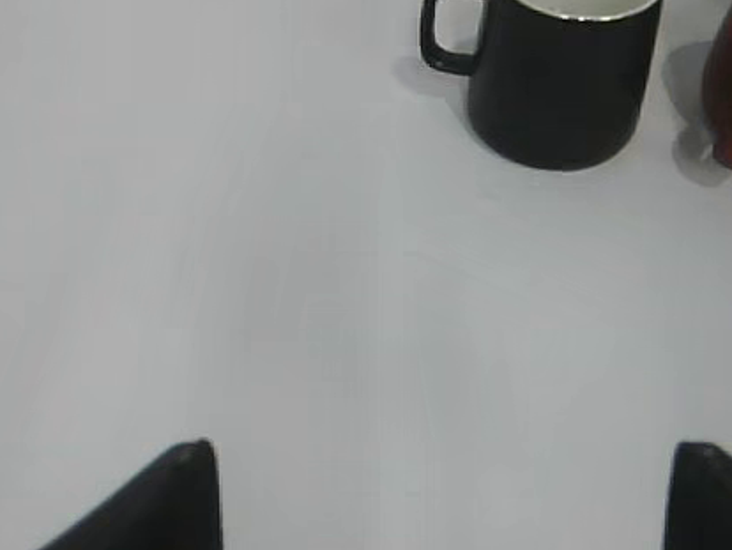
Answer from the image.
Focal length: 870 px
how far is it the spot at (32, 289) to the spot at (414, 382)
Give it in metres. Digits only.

0.167

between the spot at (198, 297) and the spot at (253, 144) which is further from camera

spot at (253, 144)

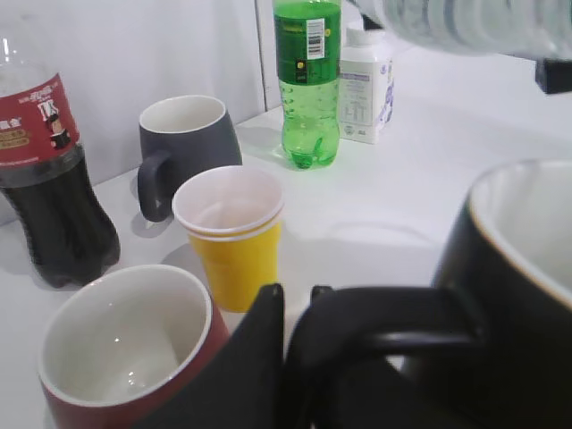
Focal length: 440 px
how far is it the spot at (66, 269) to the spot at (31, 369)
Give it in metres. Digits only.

0.071

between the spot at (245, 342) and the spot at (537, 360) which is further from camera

spot at (245, 342)

